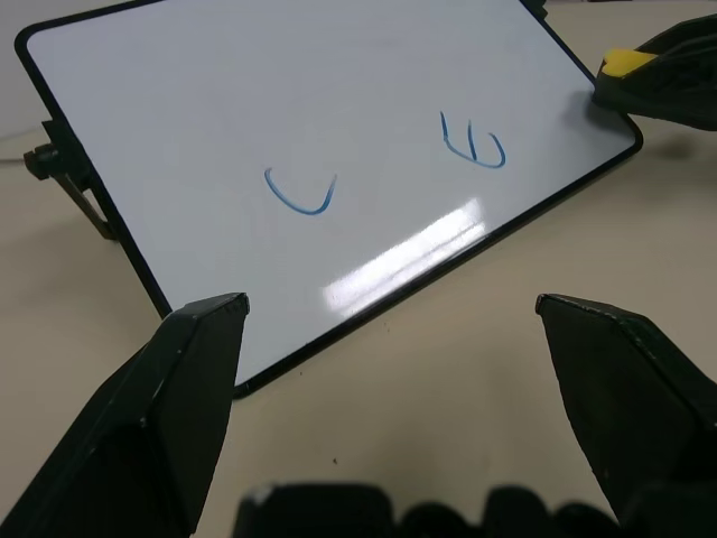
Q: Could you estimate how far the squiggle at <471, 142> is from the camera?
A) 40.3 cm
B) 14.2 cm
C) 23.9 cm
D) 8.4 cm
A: C) 23.9 cm
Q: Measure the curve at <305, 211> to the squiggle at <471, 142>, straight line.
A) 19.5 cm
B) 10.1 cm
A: B) 10.1 cm
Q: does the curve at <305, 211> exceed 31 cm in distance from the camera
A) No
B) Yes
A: A) No
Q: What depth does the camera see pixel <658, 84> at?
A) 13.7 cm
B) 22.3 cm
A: B) 22.3 cm
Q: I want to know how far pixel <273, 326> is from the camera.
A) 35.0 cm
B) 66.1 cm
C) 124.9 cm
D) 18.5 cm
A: D) 18.5 cm
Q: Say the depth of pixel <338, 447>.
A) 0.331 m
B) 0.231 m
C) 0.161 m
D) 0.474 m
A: C) 0.161 m
